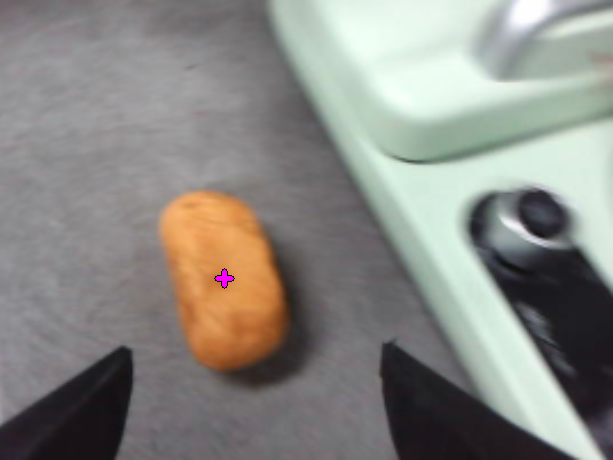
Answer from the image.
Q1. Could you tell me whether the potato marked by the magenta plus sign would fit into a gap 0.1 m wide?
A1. Yep

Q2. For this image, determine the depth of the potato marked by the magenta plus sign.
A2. 0.231 m

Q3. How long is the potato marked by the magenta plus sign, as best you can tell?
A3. 0.090 m

